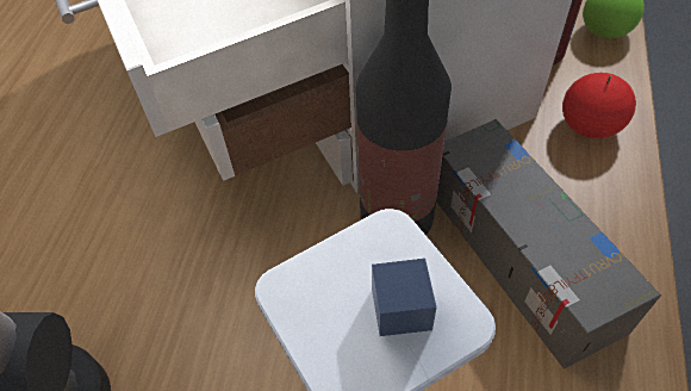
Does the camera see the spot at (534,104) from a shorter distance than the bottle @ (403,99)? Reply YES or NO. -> NO
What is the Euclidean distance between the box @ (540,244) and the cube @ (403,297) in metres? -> approximately 0.318 m
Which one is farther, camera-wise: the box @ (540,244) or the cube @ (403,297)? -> the box
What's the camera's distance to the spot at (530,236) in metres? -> approximately 0.547 m
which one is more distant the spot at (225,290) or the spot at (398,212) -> the spot at (225,290)
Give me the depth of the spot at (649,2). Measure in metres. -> approximately 1.758 m
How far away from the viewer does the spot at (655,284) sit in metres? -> approximately 0.602 m
